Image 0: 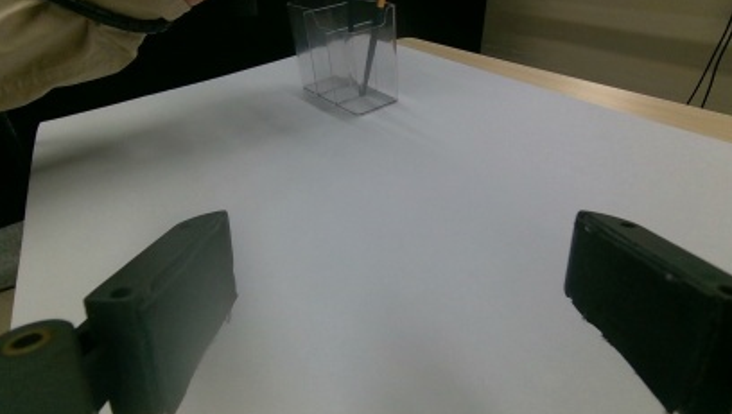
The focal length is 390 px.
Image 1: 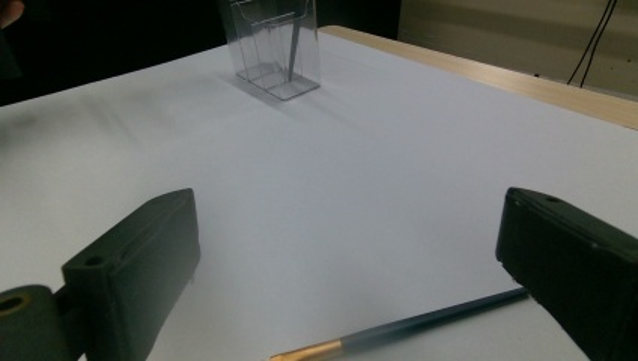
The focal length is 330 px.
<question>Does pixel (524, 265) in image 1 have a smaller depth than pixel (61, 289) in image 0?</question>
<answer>yes</answer>
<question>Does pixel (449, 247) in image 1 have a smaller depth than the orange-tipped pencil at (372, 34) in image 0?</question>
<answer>yes</answer>
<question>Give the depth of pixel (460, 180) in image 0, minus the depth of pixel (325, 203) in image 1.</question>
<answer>6.0 cm</answer>
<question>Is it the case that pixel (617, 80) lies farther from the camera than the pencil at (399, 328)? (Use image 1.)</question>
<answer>yes</answer>
